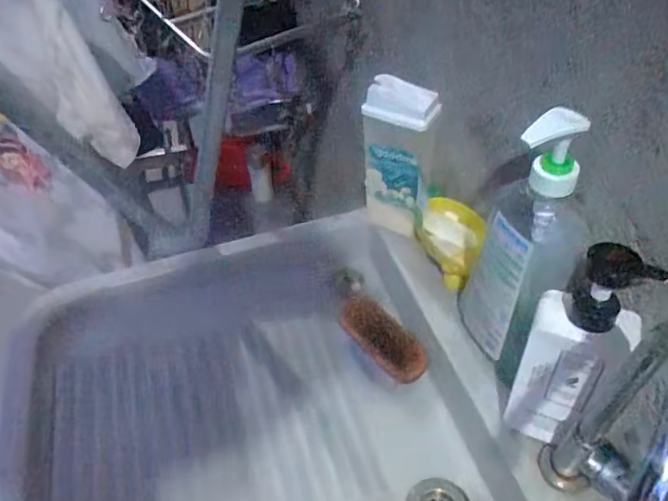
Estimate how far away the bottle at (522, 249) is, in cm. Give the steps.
Edges: (570, 139), (475, 341)
Real size parallel to the image plane ≈ 20.9 cm
Size in pixels = √((570 − 475)² + (341 − 139)²) = 223 px
Focal length ≈ 540 px
Distance = focal length × real size ÷ size in pixels = 540 × 20.9 ÷ 223 = 50.6 cm
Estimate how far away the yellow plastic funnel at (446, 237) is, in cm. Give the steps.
Edges: (475, 211), (446, 287)
Real size parallel to the image plane ≈ 10.3 cm
Size in pixels = √((475 − 446)² + (287 − 211)²) = 81 px
Distance = focal length × real size ÷ size in pixels = 540 × 10.3 ÷ 81 = 68.7 cm
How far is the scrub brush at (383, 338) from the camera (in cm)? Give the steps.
Edges: (342, 303), (422, 375)
Real size parallel to the image plane ≈ 13.7 cm
Size in pixels = √((422 − 342)² + (375 − 303)²) = 108 px
Distance = focal length × real size ÷ size in pixels = 540 × 13.7 ÷ 108 = 68.5 cm
